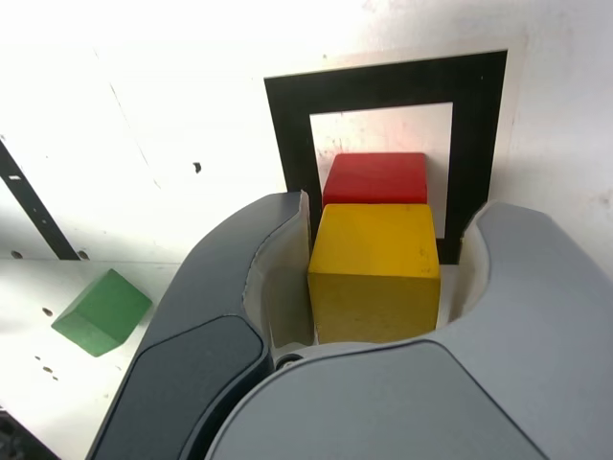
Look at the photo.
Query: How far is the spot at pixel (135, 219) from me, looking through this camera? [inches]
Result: Roughly 9.2 in.
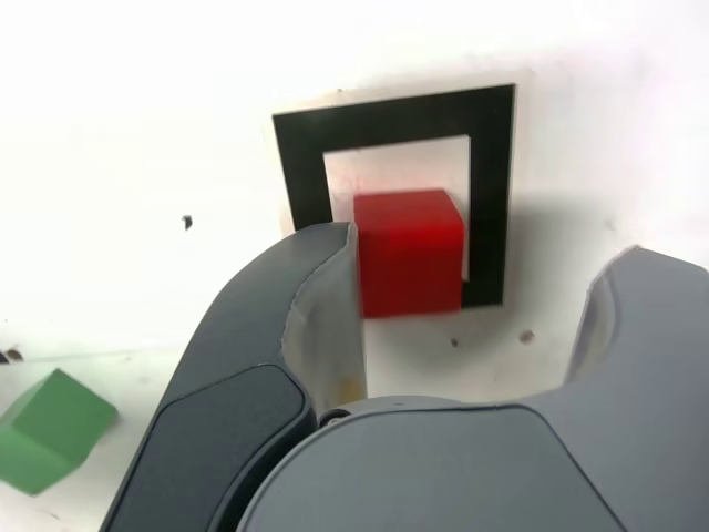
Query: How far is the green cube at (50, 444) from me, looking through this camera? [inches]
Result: Roughly 8.4 in.
